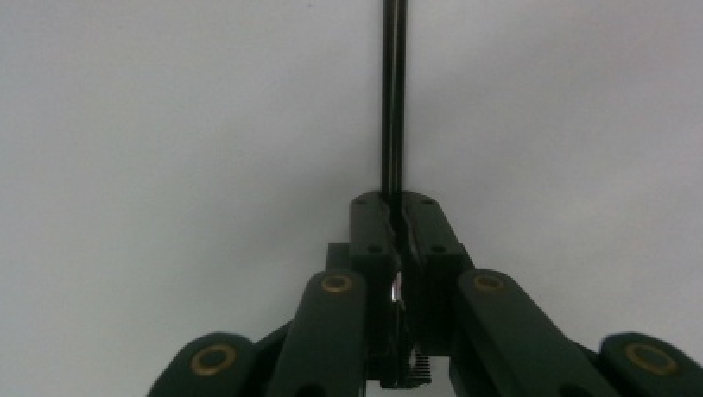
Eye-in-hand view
Q1. Between the stick @ (392,97) and the white bench @ (163,123), what's the distance?
[a] 89 mm [b] 62 mm [c] 44 mm
A1. [b]

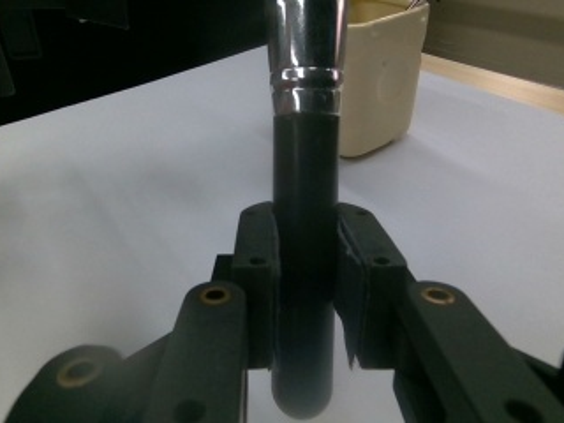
Q2. Between the surface at (191,177) and the brush handle @ (305,219), what's the distance?
[a] 262 mm [b] 64 mm [c] 129 mm [d] 31 mm
A2. [a]

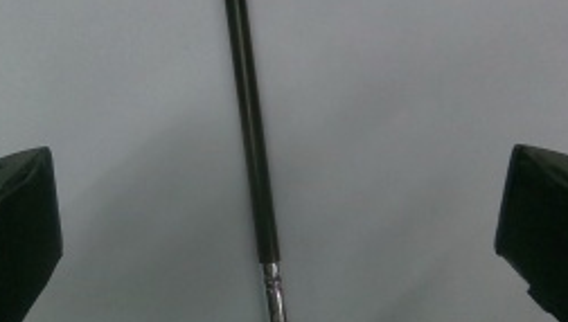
Q3. Between the surface at (136,161) and the handle @ (246,91), what's the distance?
[a] 71 mm [b] 36 mm
A3. [b]

